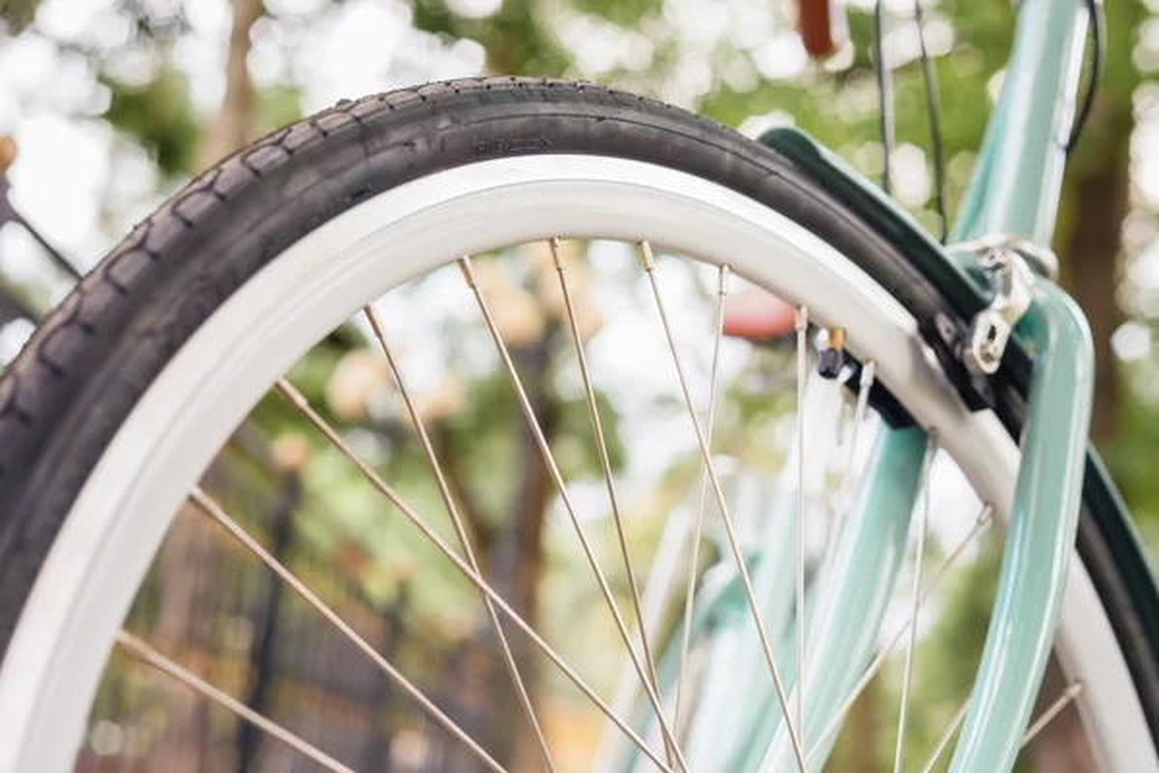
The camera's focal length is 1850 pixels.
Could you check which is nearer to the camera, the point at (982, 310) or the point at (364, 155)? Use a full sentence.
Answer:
When the point at (982, 310) and the point at (364, 155) are compared by distance to the camera, the closer is the point at (364, 155).
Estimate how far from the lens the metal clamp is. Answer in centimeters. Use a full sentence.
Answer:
The z-distance from the camera to the metal clamp is 78 cm.
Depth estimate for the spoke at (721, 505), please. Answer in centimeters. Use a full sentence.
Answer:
The camera sees the spoke at (721, 505) at a depth of 73 cm.
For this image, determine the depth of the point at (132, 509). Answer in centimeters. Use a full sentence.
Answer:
In camera coordinates, the point at (132, 509) has a depth of 64 cm.
